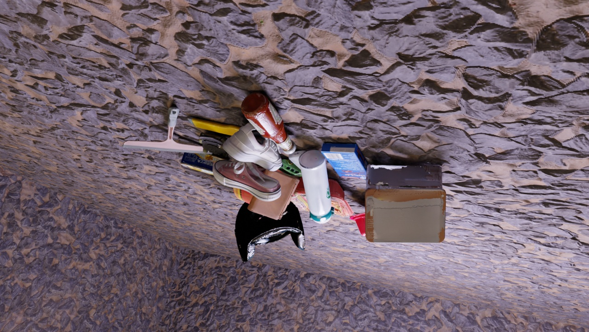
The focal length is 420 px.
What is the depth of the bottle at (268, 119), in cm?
93.6
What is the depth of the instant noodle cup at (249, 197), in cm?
125.8
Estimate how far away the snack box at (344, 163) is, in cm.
104.7
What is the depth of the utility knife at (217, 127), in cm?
106.0
